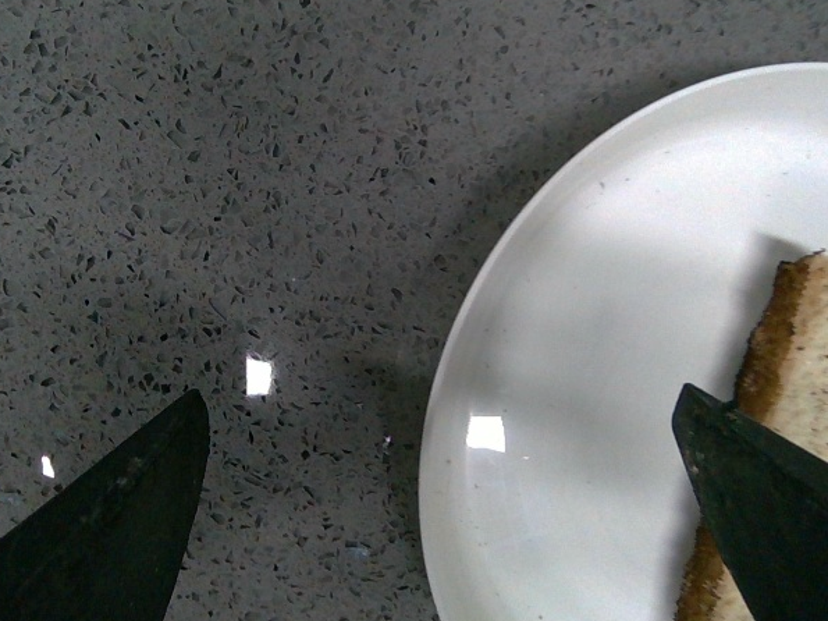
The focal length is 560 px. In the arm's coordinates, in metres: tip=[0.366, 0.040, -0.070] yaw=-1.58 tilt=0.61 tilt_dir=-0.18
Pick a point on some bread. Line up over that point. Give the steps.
Bread: pixel (782, 376)
Going straight down, the gripper lands at: (409, 392)
Offset right in the image ~ 0.086 m
Offset up in the image ~ 0.005 m
Image right, in the arm's axes = (cos(yaw), sin(yaw)) = (cos(-1.58), sin(-1.58)) = (-0.009, -1.000)
Image up, in the arm's axes = (-sin(yaw), cos(yaw)) = (1.000, -0.009)
Move = offset right * image right + offset up * image up = 0.086 * (-0.009, -1.000) + 0.005 * (1.000, -0.009) = (0.004, -0.086) m
Target = tip + move = (0.366, 0.040) + (0.004, -0.086) = (0.370, -0.046) m
Length of the move = sqrt(0.004**2 + (-0.086)**2) = 0.086 m
Already lined up (within 0.02 m)? 0.086 >= 0.02, so no
